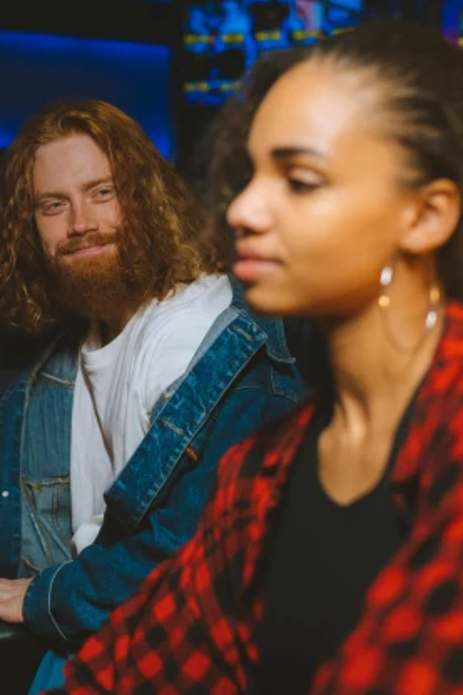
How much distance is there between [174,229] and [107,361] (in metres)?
0.21

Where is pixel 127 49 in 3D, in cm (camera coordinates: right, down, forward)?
(-69, -198, 955)

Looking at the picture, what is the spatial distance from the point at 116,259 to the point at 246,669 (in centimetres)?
86

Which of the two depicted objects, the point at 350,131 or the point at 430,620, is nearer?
the point at 430,620

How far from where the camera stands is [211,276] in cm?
206

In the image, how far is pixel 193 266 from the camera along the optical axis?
2030mm

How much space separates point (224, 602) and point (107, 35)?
780 centimetres

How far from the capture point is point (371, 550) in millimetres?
1103

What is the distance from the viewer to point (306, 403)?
1257 mm

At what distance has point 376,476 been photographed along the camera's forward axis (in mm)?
1127

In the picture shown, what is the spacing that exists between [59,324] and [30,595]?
53 centimetres

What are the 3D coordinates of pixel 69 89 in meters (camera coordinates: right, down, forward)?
(-1.06, -1.68, 9.33)

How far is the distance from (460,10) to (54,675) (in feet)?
16.1

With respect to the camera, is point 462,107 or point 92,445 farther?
point 92,445

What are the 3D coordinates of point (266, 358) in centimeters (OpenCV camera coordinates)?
(5, 1, 184)

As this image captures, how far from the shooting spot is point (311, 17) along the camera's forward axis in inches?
254

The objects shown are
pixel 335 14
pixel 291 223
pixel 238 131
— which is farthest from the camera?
pixel 335 14

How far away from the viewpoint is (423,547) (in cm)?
93

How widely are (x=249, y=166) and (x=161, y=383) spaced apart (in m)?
0.62

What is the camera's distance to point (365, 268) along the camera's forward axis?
1.09 meters

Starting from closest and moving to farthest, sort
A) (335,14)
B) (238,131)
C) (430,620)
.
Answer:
(430,620) < (238,131) < (335,14)

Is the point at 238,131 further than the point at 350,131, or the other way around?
the point at 238,131

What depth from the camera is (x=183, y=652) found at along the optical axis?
1.25 meters
